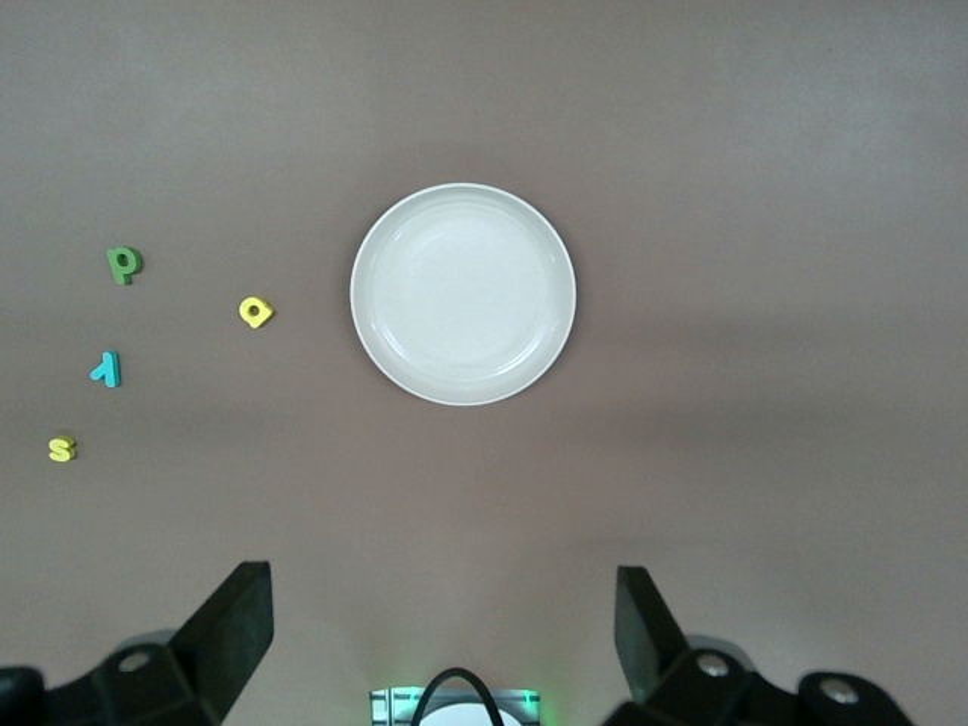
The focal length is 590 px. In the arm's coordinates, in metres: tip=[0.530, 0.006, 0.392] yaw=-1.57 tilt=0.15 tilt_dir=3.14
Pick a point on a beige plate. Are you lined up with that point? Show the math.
Beige plate: at (463, 294)
Spot straight below the gripper: (471, 316)
Gap right in the picture ~ -0.007 m
Gap up in the picture ~ 0.021 m
Picture right, in the arm's axes = (cos(yaw), sin(yaw)) = (cos(-1.57), sin(-1.57)) = (0.001, -1.000)
Picture up, in the arm's axes = (-sin(yaw), cos(yaw)) = (1.000, 0.001)
Move = gap right * picture right + gap up * picture up = -0.007 * (0.001, -1.000) + 0.021 * (1.000, 0.001) = (0.021, 0.007) m
New position = tip + move = (0.530, 0.006) + (0.021, 0.007) = (0.551, 0.013) m
Length of the move = sqrt(0.021**2 + 0.007**2) = 0.022 m
Lined up (within 0.02 m)? 0.022 >= 0.02, so no
